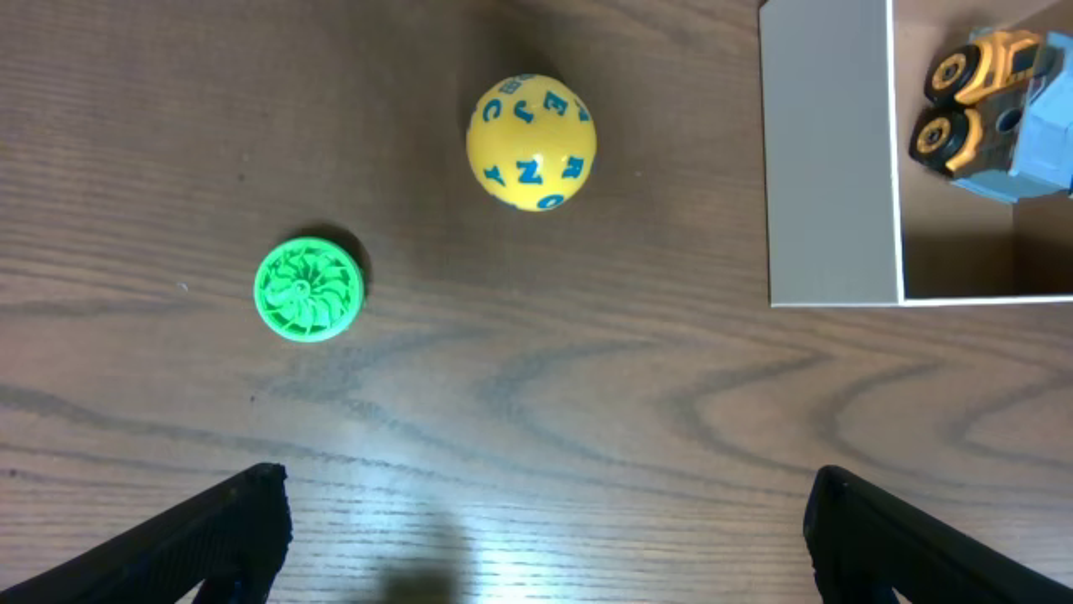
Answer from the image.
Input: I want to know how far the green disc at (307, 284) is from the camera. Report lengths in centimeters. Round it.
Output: It's 27 centimeters away.
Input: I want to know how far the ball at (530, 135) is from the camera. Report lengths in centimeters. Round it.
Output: It's 25 centimeters away.
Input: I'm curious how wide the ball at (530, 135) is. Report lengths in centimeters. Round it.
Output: About 6 centimeters, judging by the image.
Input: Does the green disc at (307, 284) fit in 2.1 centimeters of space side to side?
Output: no
